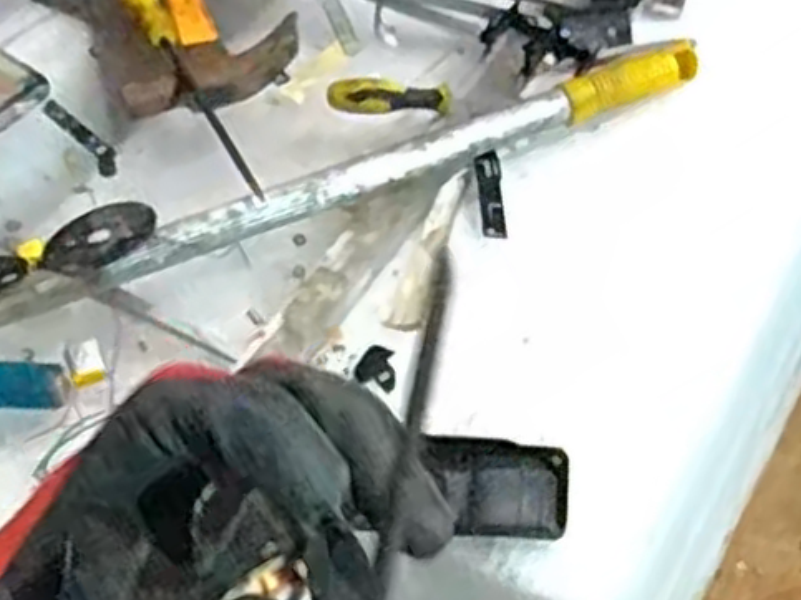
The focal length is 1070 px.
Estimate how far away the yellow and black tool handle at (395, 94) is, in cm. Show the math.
Endpoints: (326, 96), (450, 96)
Physical size ~ 8.5 cm
Size in pixels = 450 - 326 = 124 px
Distance = focal length * physical size / size in pixels = 1070 * 8.5 / 124 = 73.3 cm
